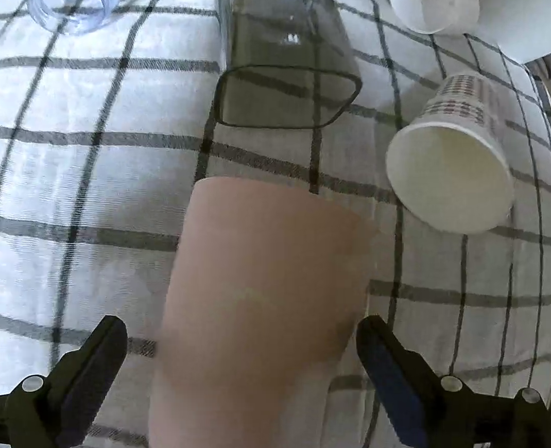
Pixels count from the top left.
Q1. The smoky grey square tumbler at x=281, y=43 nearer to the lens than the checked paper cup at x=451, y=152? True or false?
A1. true

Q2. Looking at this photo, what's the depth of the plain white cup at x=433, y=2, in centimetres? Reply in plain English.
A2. Seen from the camera, the plain white cup at x=433, y=2 lies at a depth of 18.6 centimetres.

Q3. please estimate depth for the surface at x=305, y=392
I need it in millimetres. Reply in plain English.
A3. Relative to the camera, the surface at x=305, y=392 sits at a depth of 94 millimetres.

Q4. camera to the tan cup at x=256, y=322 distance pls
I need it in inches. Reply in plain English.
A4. The z-distance from the camera to the tan cup at x=256, y=322 is 3.4 inches.

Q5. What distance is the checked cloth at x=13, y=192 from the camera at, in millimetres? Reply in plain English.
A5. The checked cloth at x=13, y=192 has a depth from the camera of 131 millimetres.

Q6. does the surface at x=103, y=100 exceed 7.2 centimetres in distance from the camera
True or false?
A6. true

